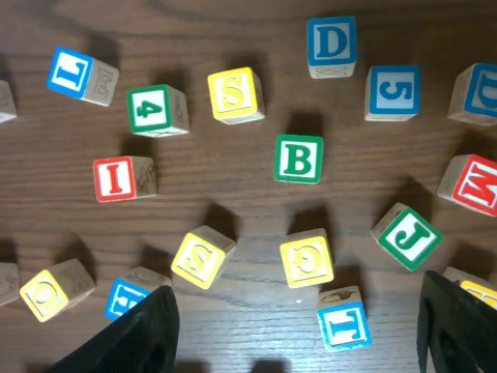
If pixel rows were numbered from the bottom of the photo upward, which of the wooden cube near column 60, row 286 or the block near column 489, row 88 would sit on a lower-numbered row? the wooden cube
If fog creeps into the image from the bottom edge, which of the yellow-faced cube near column 304, row 248 or the block near column 489, row 88 is swallowed first? the yellow-faced cube
If a marble started at the wooden cube near column 60, row 286 and rolled straight toward the left edge of the photo, would it cross the photo's centre line? no
Suppose the block near column 489, row 88 gets flicked horizontally so it crosses the whole picture before leaving. Does it go right or left? left
If someone said the camera shows the block near column 489, row 88 on the gripper's left, would you agree or disagree? disagree
Is it wrong to say that the yellow-faced cube near column 304, row 248 sits left of the wooden cube near column 60, row 286 from the camera's point of view? yes
